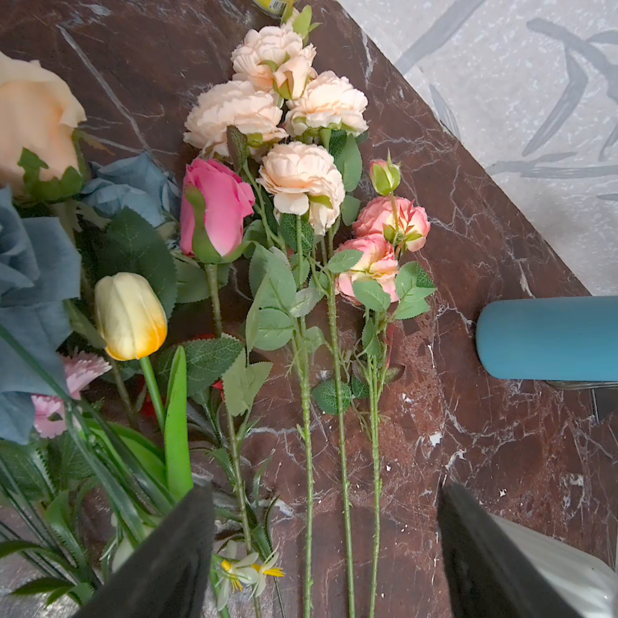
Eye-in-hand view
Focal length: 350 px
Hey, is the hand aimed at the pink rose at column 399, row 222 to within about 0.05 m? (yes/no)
no
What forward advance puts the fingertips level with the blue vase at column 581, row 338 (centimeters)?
approximately 24.7 cm
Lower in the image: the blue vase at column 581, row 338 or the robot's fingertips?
the robot's fingertips
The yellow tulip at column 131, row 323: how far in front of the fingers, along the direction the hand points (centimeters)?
approximately 9.4 cm
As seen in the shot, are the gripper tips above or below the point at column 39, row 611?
above
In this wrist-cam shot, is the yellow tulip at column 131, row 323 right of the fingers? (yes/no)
no
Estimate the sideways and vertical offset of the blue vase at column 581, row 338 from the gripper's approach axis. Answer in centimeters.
right by 26.8 cm; down by 10.3 cm
